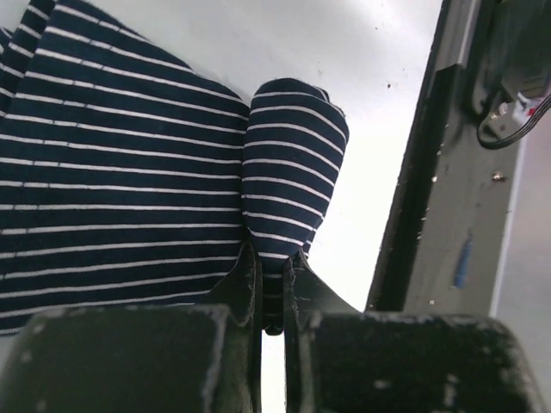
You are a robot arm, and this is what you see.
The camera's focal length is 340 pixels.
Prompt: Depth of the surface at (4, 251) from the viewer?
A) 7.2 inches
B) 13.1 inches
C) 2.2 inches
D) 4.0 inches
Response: D)

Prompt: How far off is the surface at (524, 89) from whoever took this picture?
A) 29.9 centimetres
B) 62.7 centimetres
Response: A)

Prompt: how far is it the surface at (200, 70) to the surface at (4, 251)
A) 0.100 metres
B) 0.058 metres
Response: A)

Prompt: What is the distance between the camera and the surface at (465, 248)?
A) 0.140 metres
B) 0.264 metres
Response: B)

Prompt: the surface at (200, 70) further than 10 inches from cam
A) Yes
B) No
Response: B)

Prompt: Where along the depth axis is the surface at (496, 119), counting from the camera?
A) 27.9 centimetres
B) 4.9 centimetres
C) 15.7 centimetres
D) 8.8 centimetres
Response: A)

